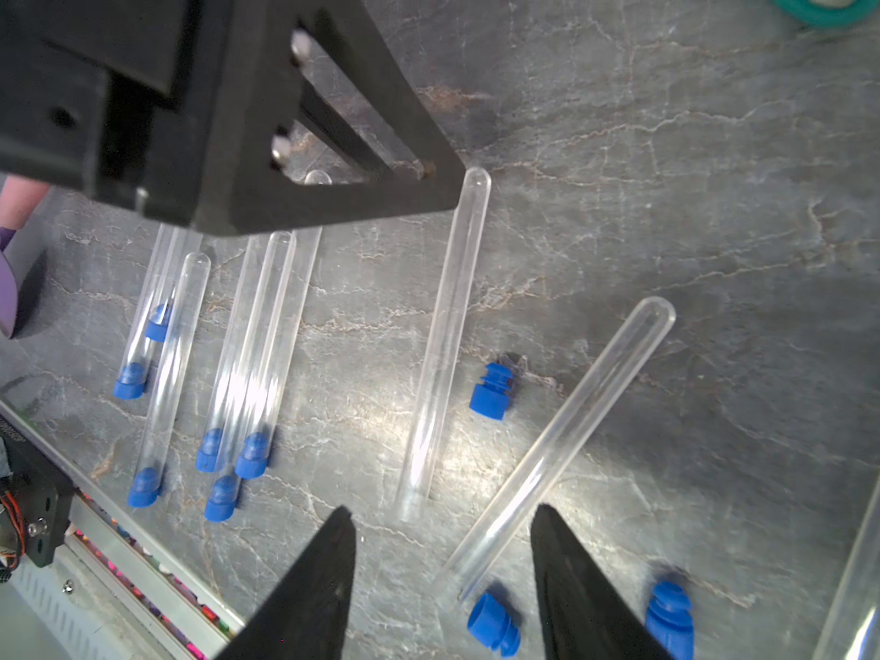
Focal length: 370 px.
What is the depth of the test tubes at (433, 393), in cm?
16.6
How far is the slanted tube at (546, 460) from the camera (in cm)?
15.9
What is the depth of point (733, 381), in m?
0.135
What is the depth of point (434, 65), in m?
0.178
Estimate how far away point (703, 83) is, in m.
0.138
